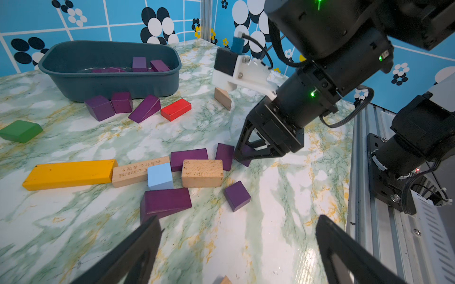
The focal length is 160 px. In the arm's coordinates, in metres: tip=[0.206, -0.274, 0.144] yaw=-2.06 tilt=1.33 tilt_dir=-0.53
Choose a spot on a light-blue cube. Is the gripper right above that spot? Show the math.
Light-blue cube: pixel (158, 173)
Spot straight below the gripper: (215, 274)
Error right in the picture ≈ -0.091 m
Error up in the picture ≈ 0.096 m
Picture right, in the arm's axes = (cos(yaw), sin(yaw)) = (cos(-2.06), sin(-2.06)) = (-0.470, -0.883)
Picture up, in the arm's axes = (-sin(yaw), cos(yaw)) = (0.883, -0.470)
Move = error right · picture right + error up · picture up = -0.091 · (-0.470, -0.883) + 0.096 · (0.883, -0.470) = (0.128, 0.035) m
Goal = tip + move = (0.206, -0.274) + (0.128, 0.035) = (0.334, -0.239) m
Length of the move = √(0.128² + 0.035²) = 0.133 m
Lined up (within 0.02 m)? 0.133 ≥ 0.02, so no
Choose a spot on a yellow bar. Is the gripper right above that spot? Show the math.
Yellow bar: pixel (60, 175)
Spot straight below the gripper: (215, 274)
Error right in the picture ≈ -0.215 m
Error up in the picture ≈ 0.086 m
Picture right, in the arm's axes = (cos(yaw), sin(yaw)) = (cos(-2.06), sin(-2.06)) = (-0.470, -0.883)
Picture up, in the arm's axes = (-sin(yaw), cos(yaw)) = (0.883, -0.470)
Move = error right · picture right + error up · picture up = -0.215 · (-0.470, -0.883) + 0.086 · (0.883, -0.470) = (0.177, 0.149) m
Goal = tip + move = (0.206, -0.274) + (0.177, 0.149) = (0.383, -0.125) m
Length of the move = √(0.177² + 0.149²) = 0.231 m
Lined up (within 0.02 m)? 0.231 ≥ 0.02, so no
